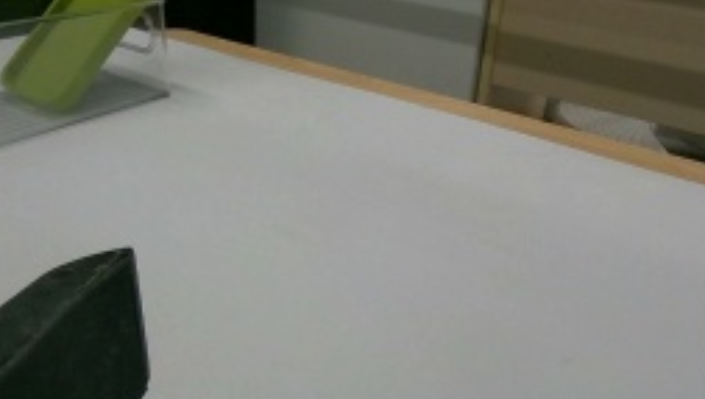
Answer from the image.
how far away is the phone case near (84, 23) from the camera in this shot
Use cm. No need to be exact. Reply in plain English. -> I'd estimate 41 centimeters.
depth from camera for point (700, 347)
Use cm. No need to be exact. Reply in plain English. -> I'd say 24 centimeters.
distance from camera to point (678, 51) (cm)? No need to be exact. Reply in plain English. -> Approximately 128 centimeters.
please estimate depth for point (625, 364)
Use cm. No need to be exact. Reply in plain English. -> Looks like 23 centimeters.
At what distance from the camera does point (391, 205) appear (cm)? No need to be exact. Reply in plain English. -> 34 centimeters.
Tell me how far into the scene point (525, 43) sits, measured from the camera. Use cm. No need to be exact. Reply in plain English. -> The camera is 147 centimeters from point (525, 43).
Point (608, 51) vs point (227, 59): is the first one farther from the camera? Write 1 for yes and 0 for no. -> 1
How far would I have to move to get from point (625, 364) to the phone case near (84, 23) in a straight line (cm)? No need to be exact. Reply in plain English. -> 38 centimeters or so.
